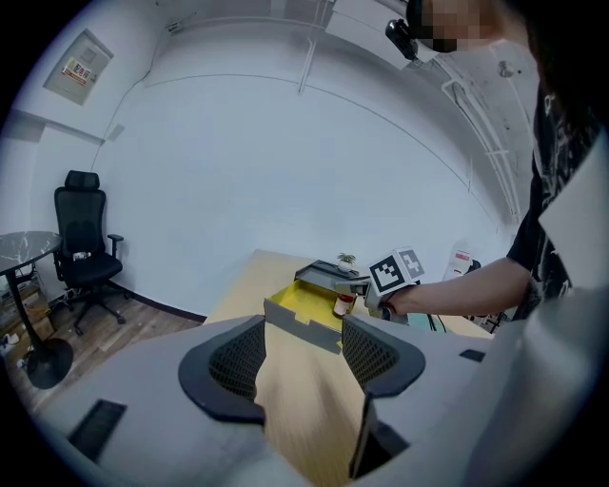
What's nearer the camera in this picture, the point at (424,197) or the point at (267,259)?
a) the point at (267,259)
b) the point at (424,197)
a
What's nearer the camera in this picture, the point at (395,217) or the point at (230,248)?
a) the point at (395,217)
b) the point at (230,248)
b
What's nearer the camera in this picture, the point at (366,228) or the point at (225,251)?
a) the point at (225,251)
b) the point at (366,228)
a
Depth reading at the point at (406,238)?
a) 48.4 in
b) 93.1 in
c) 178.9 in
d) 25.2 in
a
